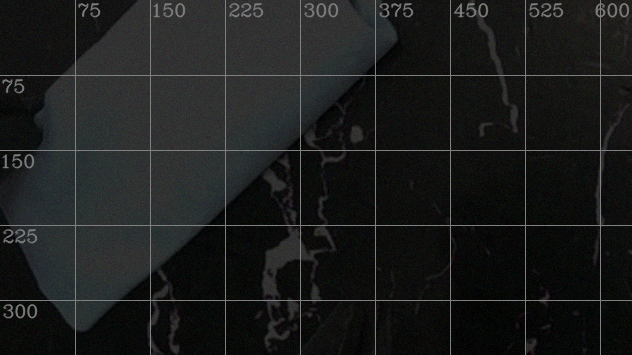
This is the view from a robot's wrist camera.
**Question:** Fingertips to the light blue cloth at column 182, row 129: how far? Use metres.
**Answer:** About 0.098 m

